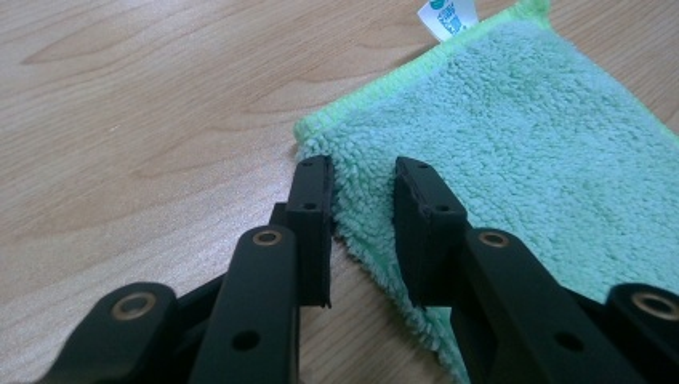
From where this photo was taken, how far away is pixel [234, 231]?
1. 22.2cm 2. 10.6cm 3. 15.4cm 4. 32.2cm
2
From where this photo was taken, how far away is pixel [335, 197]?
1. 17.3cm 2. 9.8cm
2
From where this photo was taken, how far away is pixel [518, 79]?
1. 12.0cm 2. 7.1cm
1
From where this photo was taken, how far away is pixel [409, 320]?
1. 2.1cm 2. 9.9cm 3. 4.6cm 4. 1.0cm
2
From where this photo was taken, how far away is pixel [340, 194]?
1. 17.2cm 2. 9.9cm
2
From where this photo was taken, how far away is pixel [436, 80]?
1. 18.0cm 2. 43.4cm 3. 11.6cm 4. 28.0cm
3
